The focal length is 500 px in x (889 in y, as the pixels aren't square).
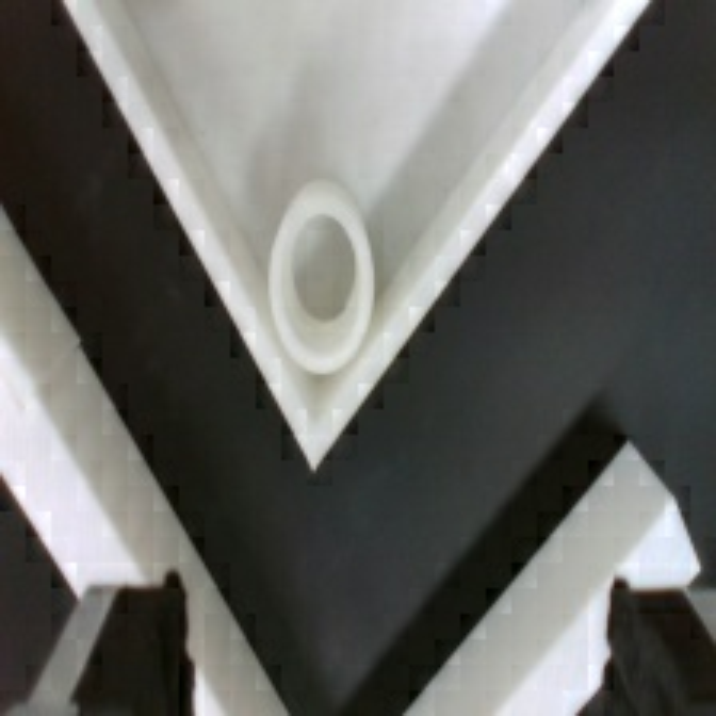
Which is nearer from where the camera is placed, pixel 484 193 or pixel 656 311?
pixel 484 193

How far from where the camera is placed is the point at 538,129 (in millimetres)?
165

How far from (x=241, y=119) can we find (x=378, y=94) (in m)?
0.049

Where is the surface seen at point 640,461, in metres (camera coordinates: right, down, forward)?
(0.107, 0.024, 0.196)

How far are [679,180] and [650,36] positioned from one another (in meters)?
0.033

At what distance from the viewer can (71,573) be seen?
0.593 feet

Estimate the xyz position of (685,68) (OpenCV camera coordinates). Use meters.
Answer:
(0.115, -0.057, 0.180)

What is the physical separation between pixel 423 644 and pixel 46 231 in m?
0.172

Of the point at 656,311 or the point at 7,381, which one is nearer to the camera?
the point at 7,381

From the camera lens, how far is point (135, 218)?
18.3cm

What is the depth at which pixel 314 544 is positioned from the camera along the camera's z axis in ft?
0.679

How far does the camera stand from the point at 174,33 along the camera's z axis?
0.569ft

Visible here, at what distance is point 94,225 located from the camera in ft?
0.600

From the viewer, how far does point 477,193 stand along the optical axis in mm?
170

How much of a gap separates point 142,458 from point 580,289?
0.570 ft

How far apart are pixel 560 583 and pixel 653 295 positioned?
7.2cm

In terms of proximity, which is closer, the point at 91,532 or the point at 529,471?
the point at 91,532

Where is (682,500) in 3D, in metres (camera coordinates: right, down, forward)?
(0.133, 0.035, 0.211)

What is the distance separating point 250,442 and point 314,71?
0.083 m

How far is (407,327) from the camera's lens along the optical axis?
0.170 m

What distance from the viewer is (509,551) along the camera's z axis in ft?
0.691
